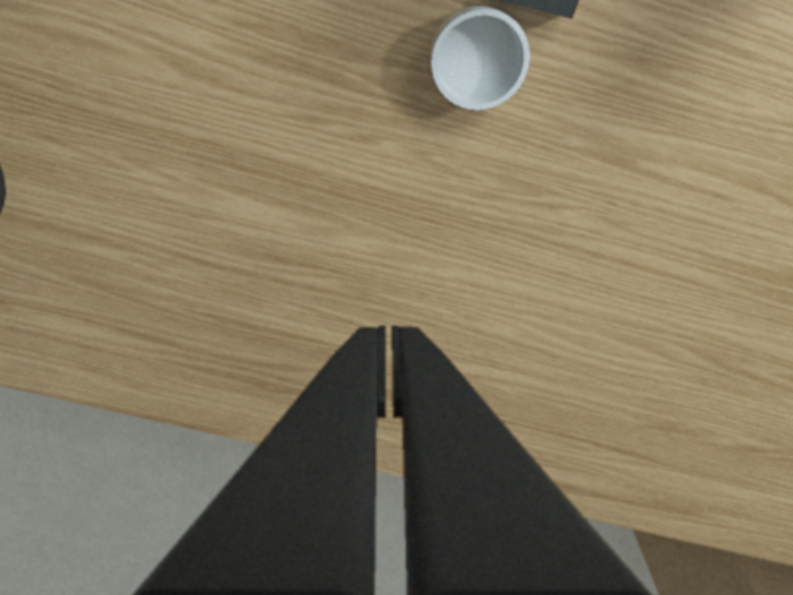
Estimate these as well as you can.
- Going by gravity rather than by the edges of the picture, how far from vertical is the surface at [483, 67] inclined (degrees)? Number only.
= 90
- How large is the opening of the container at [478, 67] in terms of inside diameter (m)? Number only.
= 0.043
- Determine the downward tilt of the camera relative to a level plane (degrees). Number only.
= 57
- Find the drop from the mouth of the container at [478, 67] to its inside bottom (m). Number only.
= 0.018
